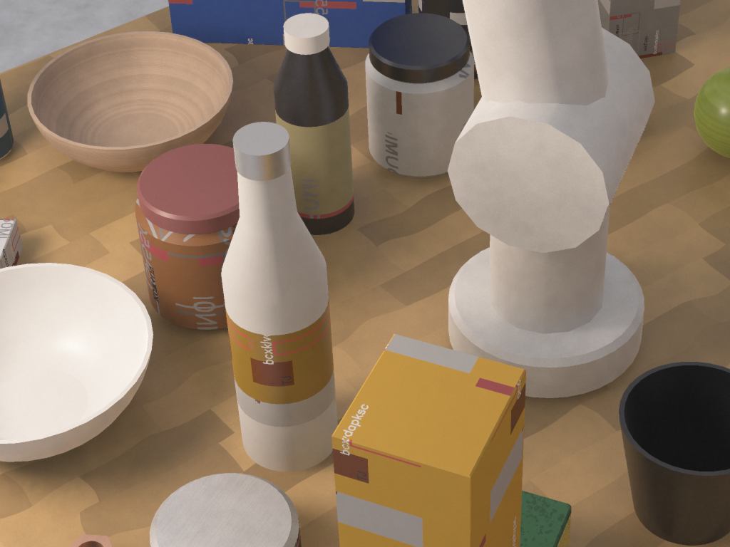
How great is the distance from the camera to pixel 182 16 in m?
1.354

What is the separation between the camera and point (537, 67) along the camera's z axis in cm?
91.5

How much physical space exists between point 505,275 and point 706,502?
0.645 ft

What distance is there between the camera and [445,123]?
118.7 centimetres

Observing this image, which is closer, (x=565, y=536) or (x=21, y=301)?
(x=565, y=536)

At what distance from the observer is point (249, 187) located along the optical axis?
88.5cm

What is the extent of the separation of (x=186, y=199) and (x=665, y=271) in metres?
0.333

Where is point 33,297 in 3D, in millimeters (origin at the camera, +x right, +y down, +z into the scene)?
(-218, 16, 1087)

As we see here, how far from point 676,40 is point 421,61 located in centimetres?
26.9

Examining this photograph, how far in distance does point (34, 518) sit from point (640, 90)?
44.2 cm

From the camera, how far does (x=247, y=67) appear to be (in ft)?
4.398

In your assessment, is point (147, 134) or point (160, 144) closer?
point (160, 144)

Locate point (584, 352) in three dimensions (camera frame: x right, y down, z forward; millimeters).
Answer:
(136, 49, 1028)

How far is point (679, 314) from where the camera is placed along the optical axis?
1.101m

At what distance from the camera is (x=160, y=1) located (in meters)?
2.900

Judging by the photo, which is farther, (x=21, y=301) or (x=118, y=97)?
(x=118, y=97)

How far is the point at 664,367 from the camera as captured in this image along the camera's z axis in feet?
3.143

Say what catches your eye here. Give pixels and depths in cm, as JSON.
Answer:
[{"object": "jar", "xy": [418, 92], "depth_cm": 116.6}, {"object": "bottle", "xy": [316, 124], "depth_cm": 111.4}]
